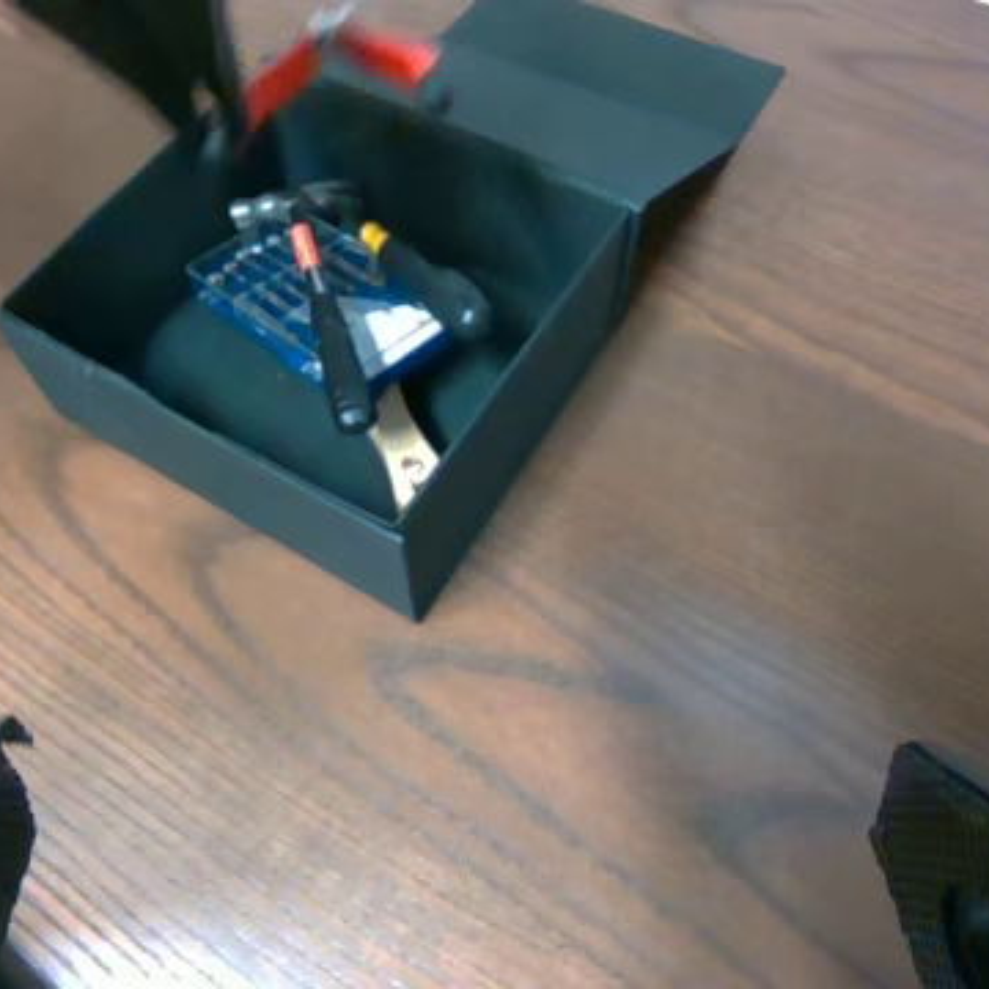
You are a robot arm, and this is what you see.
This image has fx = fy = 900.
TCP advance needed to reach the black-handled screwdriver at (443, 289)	0.323m.
